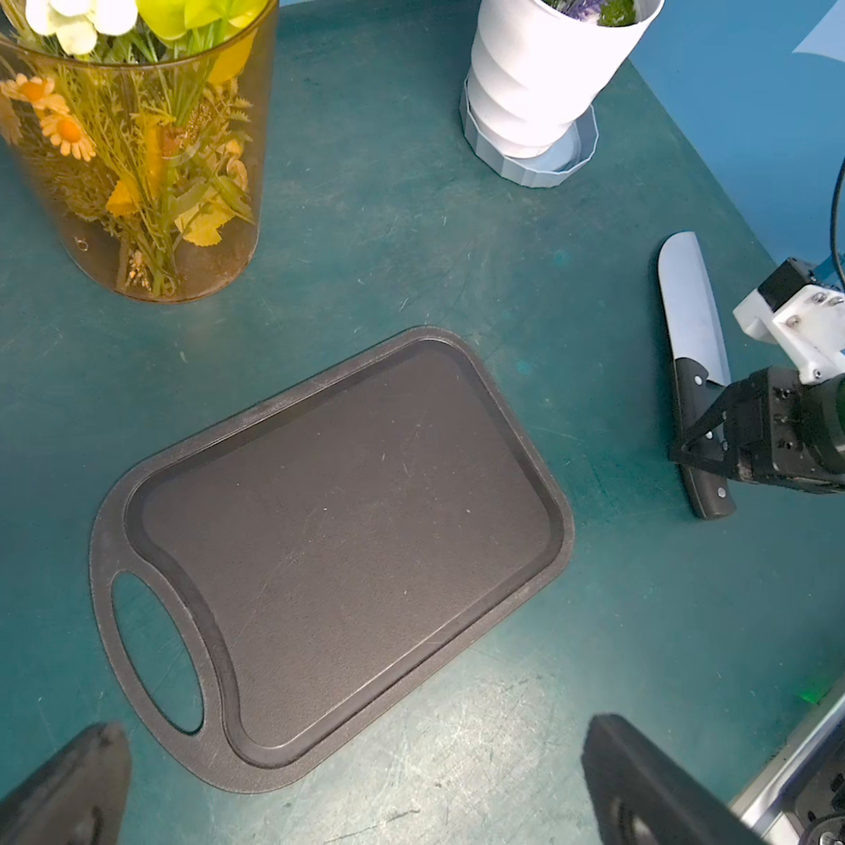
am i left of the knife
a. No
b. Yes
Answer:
b
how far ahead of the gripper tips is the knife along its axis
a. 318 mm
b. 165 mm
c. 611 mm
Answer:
a
